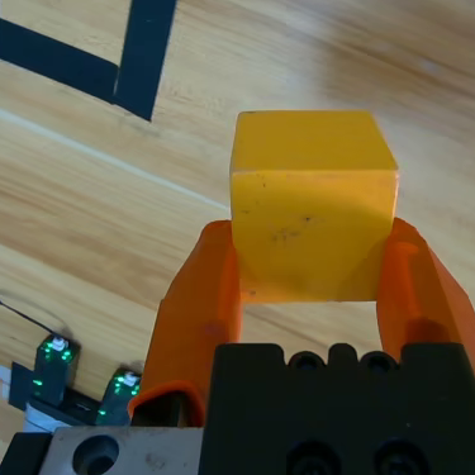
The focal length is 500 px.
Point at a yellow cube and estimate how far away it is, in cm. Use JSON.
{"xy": [313, 172], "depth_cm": 11.8}
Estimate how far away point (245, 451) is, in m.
0.066
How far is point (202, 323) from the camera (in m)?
0.101
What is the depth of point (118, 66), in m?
0.224
